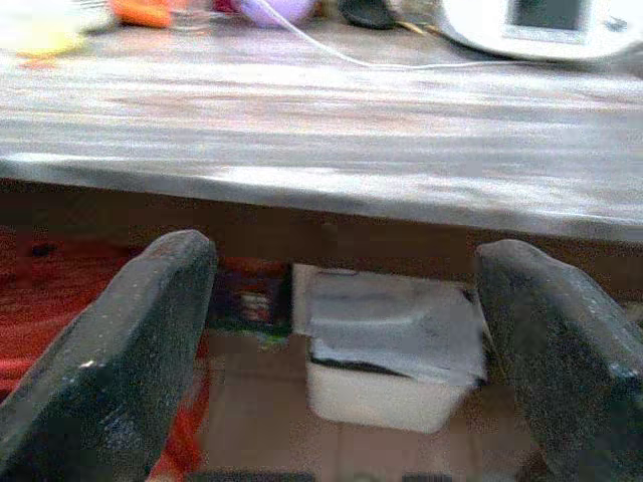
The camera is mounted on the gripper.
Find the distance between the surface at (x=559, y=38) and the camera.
~55.1 centimeters
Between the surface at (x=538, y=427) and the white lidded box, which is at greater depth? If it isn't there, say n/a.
the white lidded box
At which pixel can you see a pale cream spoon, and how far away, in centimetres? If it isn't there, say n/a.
n/a
